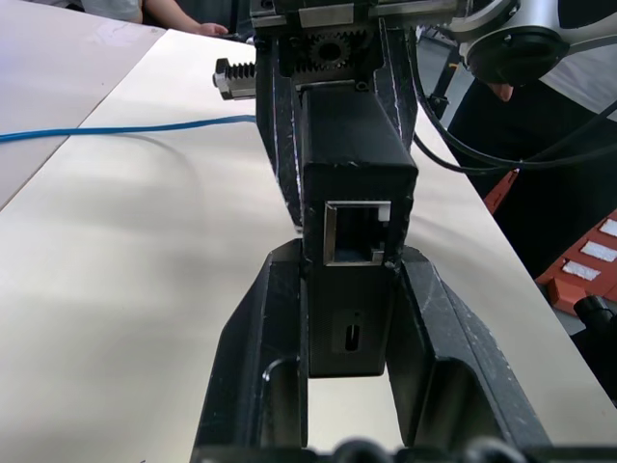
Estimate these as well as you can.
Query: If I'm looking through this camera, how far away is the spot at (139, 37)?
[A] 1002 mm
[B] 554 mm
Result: [B]
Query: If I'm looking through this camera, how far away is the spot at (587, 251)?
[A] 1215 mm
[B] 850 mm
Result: [A]
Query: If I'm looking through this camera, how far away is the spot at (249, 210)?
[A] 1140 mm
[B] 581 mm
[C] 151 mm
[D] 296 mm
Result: [D]
